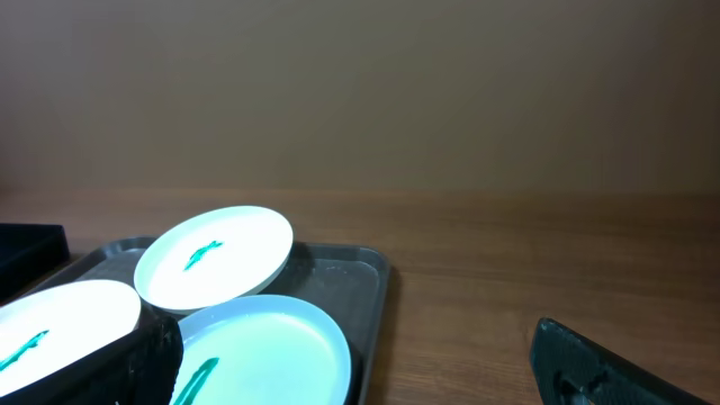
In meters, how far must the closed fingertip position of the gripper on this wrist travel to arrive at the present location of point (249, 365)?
0.257

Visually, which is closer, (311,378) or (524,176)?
(311,378)

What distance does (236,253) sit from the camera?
0.454 metres

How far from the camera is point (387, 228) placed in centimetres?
51.2

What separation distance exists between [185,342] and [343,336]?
14.9cm

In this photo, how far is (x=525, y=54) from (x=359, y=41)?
0.235m

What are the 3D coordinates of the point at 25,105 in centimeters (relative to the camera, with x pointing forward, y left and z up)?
(70.8, 64.9, 18.8)

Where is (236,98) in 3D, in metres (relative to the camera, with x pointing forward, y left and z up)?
(0.616, 0.203, 0.174)

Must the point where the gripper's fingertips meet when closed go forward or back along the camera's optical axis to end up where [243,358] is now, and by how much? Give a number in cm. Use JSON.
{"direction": "forward", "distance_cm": 22.2}

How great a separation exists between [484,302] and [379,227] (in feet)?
0.623

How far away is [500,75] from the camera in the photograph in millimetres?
521

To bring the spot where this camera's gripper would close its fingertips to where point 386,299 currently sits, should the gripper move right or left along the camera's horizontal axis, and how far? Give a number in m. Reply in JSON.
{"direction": "right", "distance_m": 0.031}

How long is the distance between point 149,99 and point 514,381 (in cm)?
69.5

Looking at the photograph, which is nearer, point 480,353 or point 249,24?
point 480,353

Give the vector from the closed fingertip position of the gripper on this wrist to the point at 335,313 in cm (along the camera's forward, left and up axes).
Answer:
(27.0, 2.1, -7.7)

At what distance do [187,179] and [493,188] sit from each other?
56.6 centimetres

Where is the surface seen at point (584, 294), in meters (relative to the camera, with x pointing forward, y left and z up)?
(0.366, -0.230, -0.094)

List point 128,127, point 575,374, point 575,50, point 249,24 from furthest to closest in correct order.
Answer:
point 128,127, point 249,24, point 575,50, point 575,374

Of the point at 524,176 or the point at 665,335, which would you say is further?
the point at 524,176

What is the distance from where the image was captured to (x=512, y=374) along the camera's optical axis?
289mm

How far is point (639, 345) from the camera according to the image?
304mm

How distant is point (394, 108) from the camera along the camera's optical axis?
1.875 ft

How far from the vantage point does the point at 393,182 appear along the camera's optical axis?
62.7cm

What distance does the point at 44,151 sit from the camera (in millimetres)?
750

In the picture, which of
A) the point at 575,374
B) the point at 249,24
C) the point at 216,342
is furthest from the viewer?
the point at 249,24

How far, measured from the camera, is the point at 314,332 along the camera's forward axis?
0.333m

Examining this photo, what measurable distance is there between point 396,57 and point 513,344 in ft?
1.347
